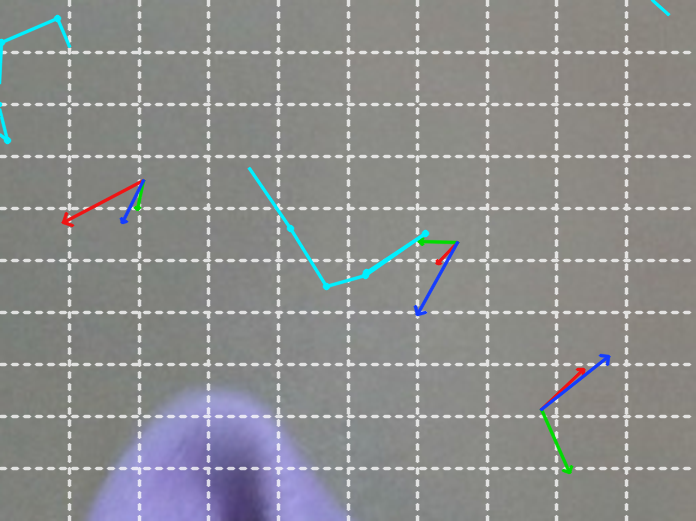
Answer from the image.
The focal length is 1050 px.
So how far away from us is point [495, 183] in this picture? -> 0.385 meters
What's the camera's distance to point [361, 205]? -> 0.367 meters
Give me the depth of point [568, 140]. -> 0.403 meters
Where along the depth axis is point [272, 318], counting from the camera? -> 0.337 meters
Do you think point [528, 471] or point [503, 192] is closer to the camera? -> Point [528, 471]
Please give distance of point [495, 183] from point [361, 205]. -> 0.054 meters
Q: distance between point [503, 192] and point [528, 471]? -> 0.107 meters
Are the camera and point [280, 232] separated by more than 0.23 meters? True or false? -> True
